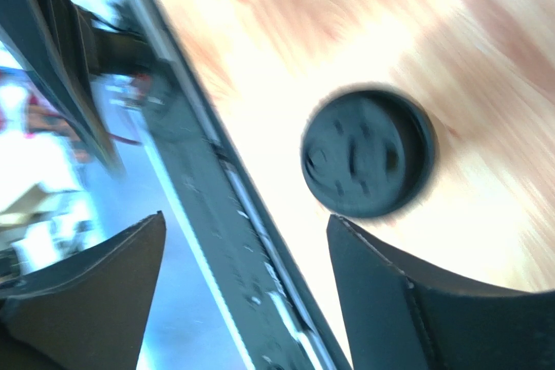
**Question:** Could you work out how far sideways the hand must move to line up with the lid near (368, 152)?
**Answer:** 7.1 cm right

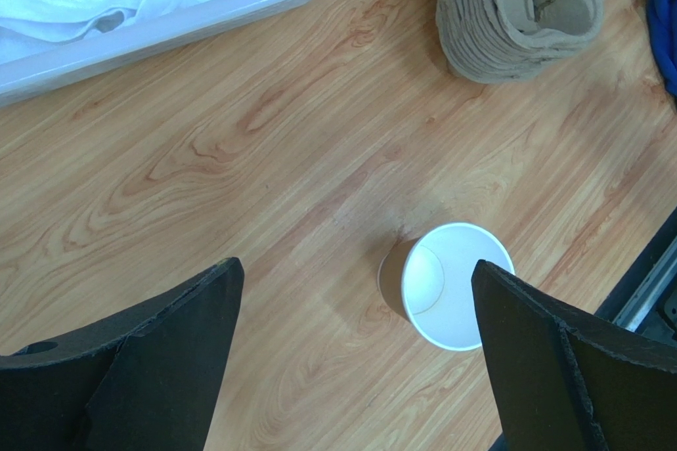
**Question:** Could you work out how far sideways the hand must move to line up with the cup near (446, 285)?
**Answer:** 7.7 cm right

